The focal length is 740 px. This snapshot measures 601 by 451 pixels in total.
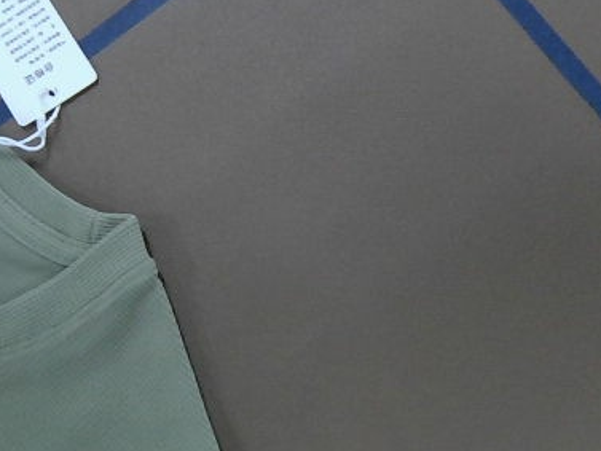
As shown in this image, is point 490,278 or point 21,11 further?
point 21,11

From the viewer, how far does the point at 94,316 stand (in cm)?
29.8

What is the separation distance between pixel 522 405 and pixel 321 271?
9.5 centimetres

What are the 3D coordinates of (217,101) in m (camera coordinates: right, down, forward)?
(-0.035, -0.053, 0.315)

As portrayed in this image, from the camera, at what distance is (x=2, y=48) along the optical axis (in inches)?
12.73

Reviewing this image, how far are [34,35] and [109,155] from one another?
0.212 ft

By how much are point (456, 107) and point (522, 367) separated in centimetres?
10.9

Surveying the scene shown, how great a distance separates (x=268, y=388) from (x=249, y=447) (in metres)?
0.024

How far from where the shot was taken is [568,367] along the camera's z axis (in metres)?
0.291

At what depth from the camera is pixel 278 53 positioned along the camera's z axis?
12.47 inches

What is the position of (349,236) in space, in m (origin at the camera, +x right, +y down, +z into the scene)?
(0.020, 0.005, 0.302)

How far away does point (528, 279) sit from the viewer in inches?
11.68

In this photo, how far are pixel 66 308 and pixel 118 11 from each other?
0.130m

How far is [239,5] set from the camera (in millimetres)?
321

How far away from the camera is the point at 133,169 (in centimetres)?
31.1

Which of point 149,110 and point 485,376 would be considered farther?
point 149,110

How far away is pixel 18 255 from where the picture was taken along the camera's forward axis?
0.307 metres

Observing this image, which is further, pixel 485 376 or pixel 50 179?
pixel 50 179

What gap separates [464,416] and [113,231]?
0.520ft

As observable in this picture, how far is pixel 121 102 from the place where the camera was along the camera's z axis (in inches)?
12.45

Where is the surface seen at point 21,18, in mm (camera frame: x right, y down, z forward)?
(-122, -91, 324)
